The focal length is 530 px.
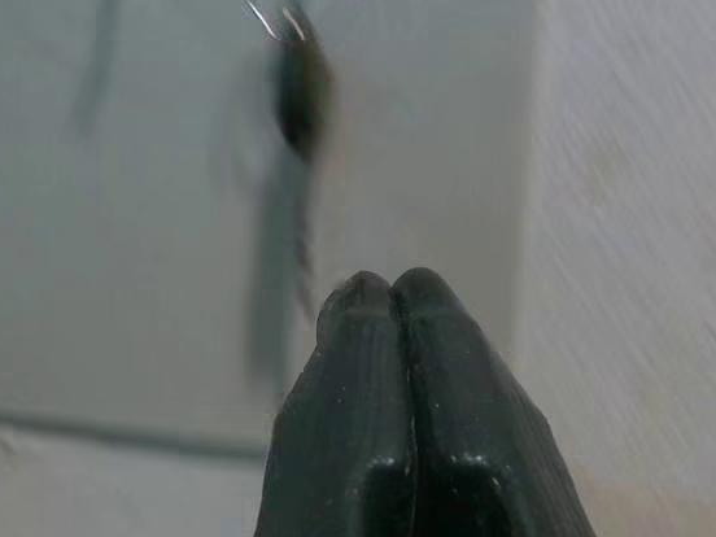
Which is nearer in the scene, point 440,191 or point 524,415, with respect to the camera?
point 524,415

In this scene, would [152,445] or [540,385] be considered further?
[152,445]

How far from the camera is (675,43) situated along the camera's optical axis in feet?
0.442

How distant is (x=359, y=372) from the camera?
6.6 cm

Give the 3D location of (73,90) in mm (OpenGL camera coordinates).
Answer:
(-89, 56, -160)

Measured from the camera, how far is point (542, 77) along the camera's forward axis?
0.138m

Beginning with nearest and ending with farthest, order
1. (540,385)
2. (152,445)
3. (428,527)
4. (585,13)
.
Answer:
(428,527), (585,13), (540,385), (152,445)

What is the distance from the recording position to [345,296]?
86mm

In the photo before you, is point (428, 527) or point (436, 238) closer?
point (428, 527)

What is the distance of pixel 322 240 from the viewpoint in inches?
6.16

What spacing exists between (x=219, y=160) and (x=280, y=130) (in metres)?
0.021

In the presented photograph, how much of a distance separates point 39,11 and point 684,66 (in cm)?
18.5

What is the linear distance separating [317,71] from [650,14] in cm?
8.7

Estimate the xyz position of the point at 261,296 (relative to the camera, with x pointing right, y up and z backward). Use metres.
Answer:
(-0.030, -0.009, -0.164)

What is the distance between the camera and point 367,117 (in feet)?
0.478

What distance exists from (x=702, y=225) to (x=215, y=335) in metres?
0.146

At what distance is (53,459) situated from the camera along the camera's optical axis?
0.654ft

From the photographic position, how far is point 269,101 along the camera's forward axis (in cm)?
15.0

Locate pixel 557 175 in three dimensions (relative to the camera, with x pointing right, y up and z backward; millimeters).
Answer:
(54, 25, -144)

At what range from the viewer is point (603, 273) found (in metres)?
0.149

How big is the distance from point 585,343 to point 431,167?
0.223 ft

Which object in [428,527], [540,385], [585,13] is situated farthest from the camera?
[540,385]
